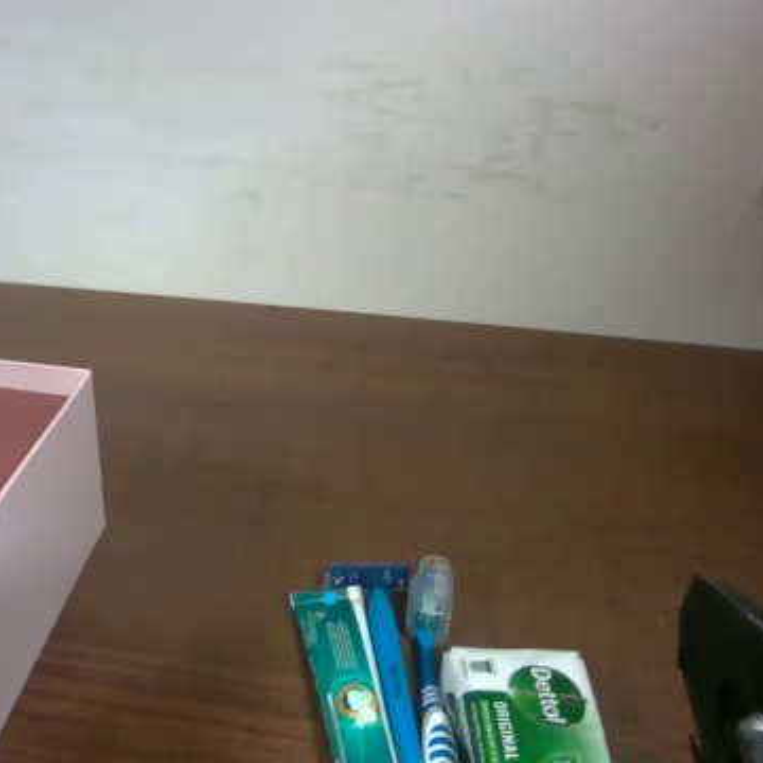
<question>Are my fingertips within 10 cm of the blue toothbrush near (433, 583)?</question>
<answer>no</answer>
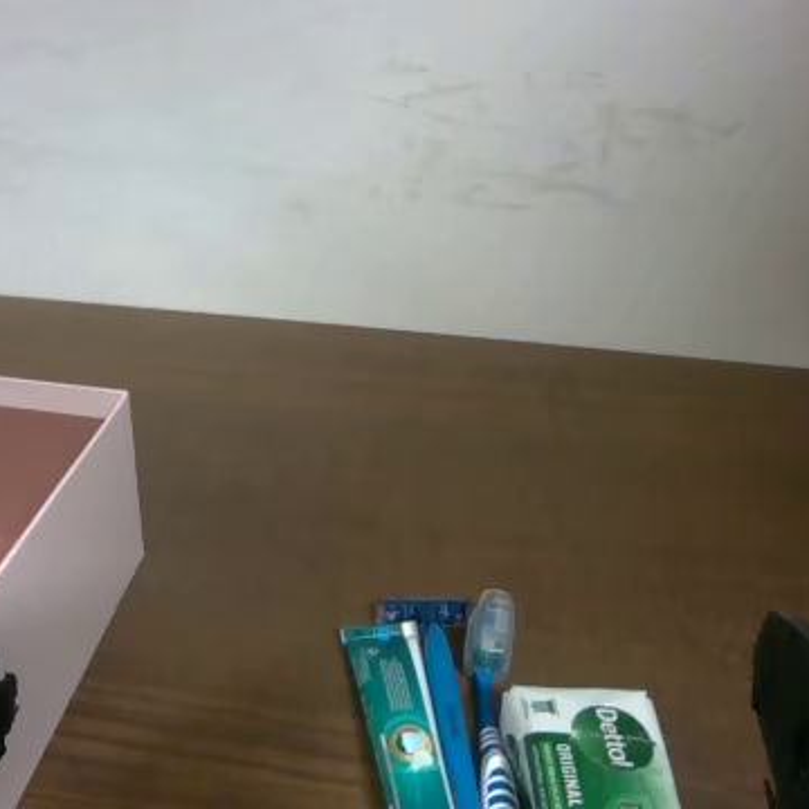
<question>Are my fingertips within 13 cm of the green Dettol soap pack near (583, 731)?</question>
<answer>no</answer>
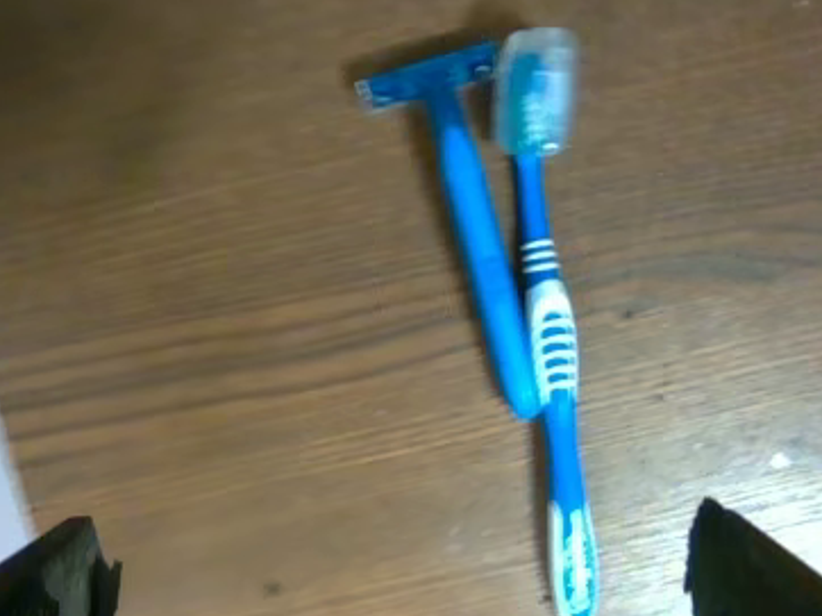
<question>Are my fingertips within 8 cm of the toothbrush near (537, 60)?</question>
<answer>no</answer>
